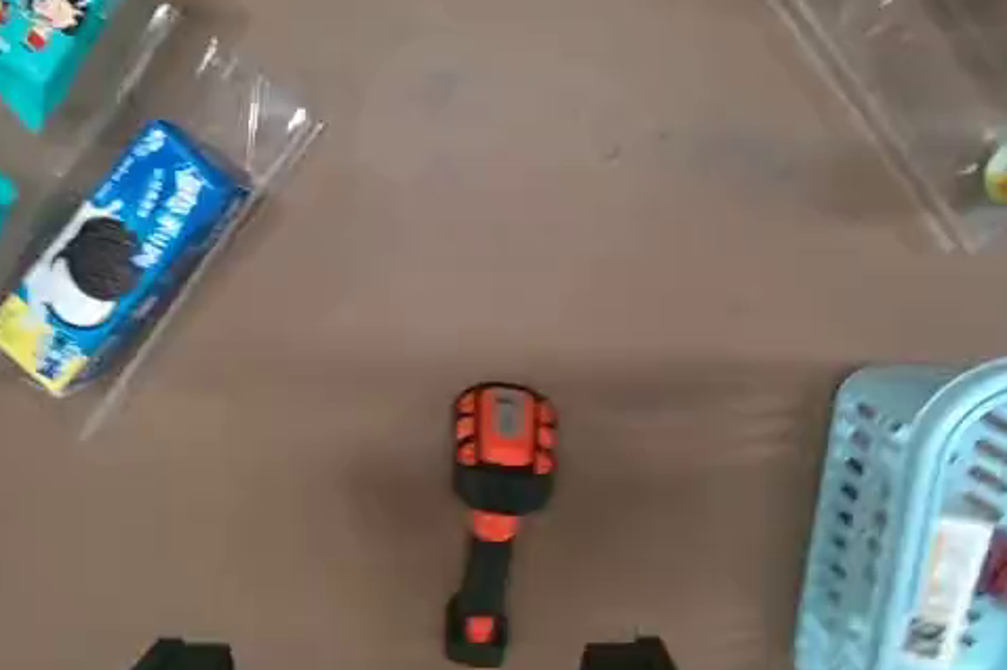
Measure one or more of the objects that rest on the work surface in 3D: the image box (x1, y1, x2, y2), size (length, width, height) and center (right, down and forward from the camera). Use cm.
1. orange black toy drill: [445, 383, 558, 668]; [19.0, 7.0, 9.0]; [-1.3, 13.2, 57.2] cm

